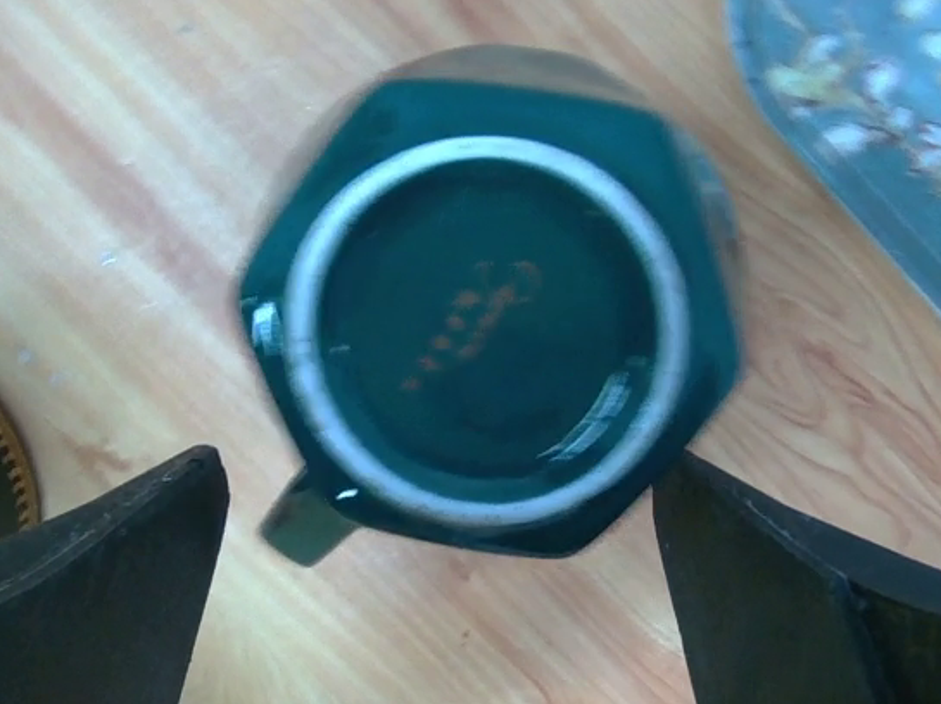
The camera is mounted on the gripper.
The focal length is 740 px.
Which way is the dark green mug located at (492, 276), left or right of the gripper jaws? That's right.
